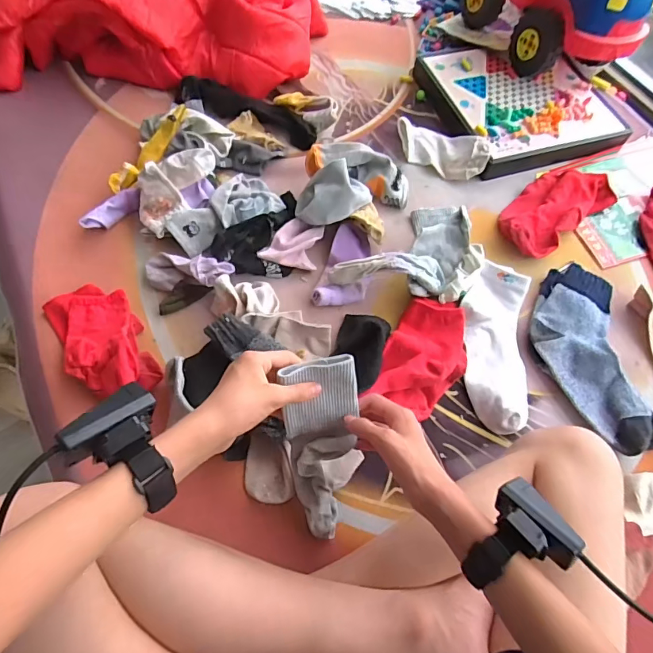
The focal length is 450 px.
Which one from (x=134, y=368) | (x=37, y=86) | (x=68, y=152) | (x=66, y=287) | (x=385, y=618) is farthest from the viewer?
(x=37, y=86)

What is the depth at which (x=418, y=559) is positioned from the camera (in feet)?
1.489

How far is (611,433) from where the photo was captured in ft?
1.839

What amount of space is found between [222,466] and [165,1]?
755mm

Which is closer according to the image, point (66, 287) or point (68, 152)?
point (66, 287)

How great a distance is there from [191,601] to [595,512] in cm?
38.8

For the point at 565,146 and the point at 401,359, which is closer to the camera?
the point at 401,359

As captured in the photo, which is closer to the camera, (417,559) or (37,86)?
(417,559)

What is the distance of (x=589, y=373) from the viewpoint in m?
0.593

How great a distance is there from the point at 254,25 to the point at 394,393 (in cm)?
63.5

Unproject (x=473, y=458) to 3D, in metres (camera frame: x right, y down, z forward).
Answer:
(0.182, 0.164, 0.551)

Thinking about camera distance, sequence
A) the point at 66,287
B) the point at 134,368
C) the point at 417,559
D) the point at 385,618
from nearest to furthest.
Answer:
1. the point at 385,618
2. the point at 417,559
3. the point at 134,368
4. the point at 66,287

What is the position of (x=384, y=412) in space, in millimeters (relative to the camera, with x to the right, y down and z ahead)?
(58, 86, 445)

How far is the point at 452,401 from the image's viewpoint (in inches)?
23.06

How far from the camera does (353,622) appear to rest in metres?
0.397

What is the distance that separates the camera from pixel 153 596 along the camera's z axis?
14.74 inches

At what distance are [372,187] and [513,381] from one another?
36.5 cm

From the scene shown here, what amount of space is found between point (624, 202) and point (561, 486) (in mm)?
524

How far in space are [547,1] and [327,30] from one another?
1.349ft

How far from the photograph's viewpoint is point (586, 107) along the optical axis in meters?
0.789

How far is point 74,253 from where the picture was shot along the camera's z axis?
0.647 metres

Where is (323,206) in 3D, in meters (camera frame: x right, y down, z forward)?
(-0.004, -0.173, 0.642)

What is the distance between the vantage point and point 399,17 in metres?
0.944
